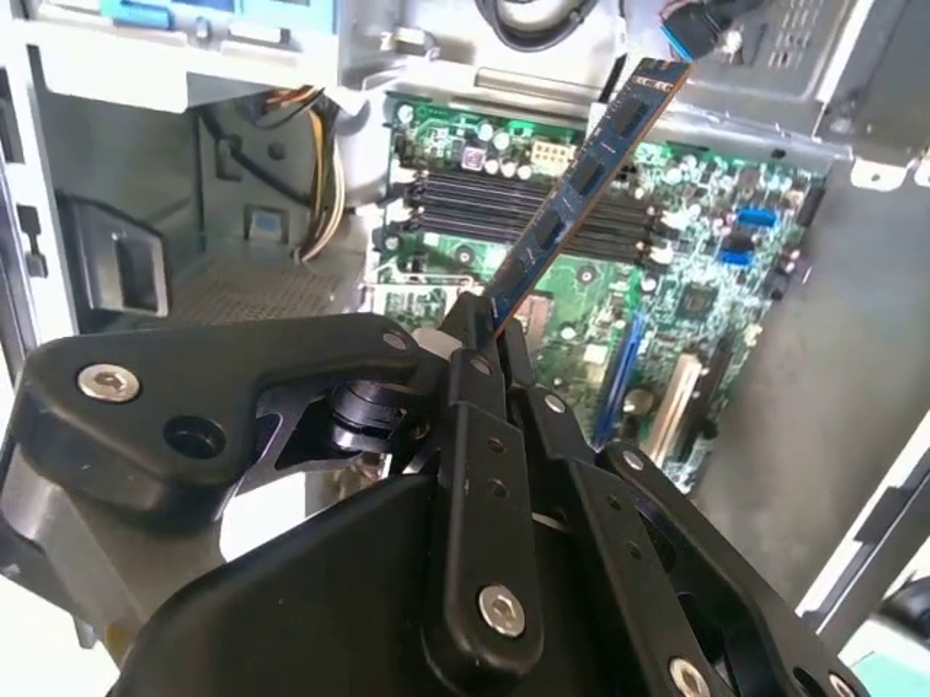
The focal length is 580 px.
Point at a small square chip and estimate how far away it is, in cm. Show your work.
Position in the image: (699, 298)
Endpoints: (690, 320), (702, 286)
Apparent size = sqrt((702 - 690)**2 + (320 - 286)**2) = 36 px
True size ~ 2.3 cm
Depth = focal length * true size / apparent size = 580 * 2.3 / 36 = 37.1 cm
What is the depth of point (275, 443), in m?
0.09
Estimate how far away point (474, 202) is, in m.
0.32
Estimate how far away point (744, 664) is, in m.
0.08
